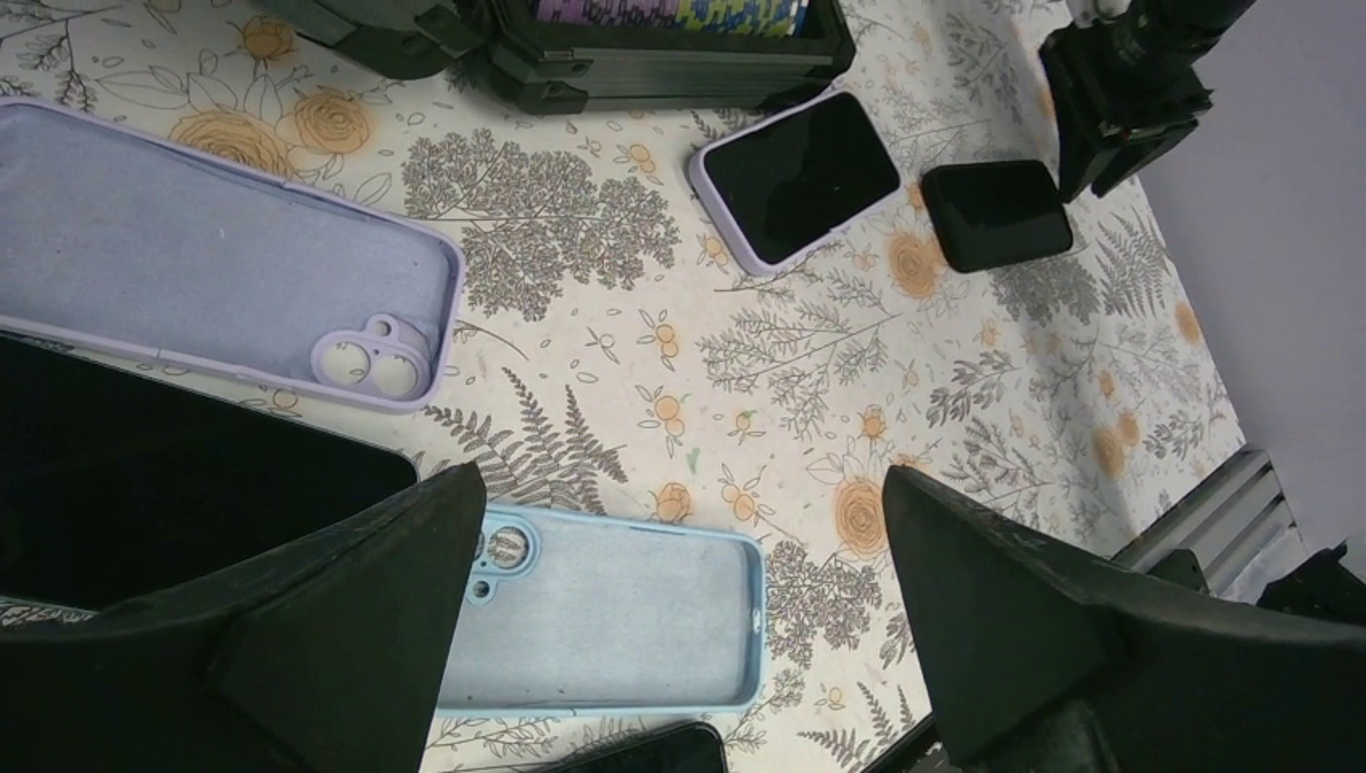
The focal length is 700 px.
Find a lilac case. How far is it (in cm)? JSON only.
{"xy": [182, 261], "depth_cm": 23.5}
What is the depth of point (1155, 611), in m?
0.070
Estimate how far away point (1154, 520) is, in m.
0.520
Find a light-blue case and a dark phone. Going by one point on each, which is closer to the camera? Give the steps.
Light-blue case: at (609, 627), depth ≈ 28.2 cm
Dark phone: at (993, 202), depth ≈ 49.0 cm
Depths: 28.2 < 49.0
Closer to the camera: light-blue case
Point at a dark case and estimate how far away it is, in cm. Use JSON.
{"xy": [556, 68], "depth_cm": 28.3}
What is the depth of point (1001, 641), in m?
0.092
